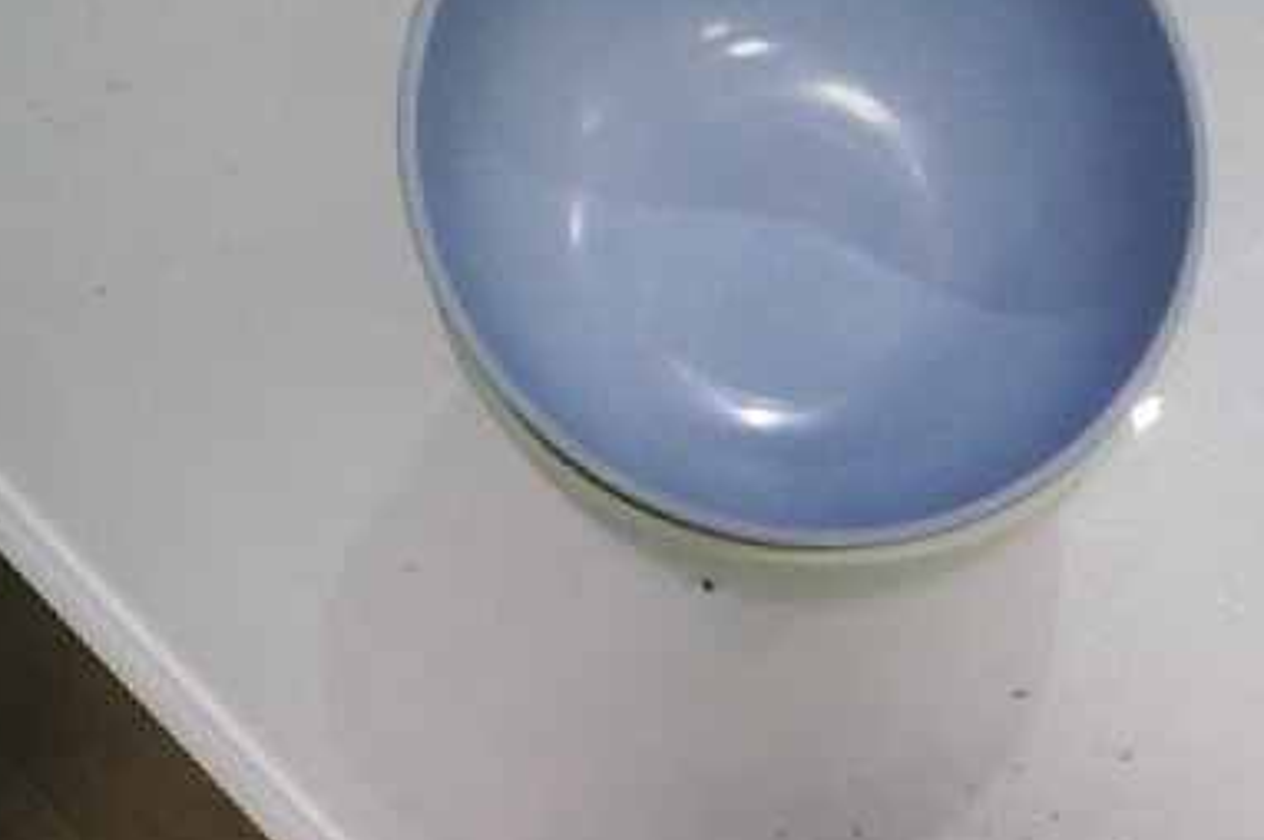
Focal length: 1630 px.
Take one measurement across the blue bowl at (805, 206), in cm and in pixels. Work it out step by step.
Real size: about 13.1 cm
Edges: (415, 229), (1196, 229)
Size in pixels = 1196 - 415 = 781 px
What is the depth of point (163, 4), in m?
0.369
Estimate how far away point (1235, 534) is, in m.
0.334
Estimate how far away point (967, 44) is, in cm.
31.5
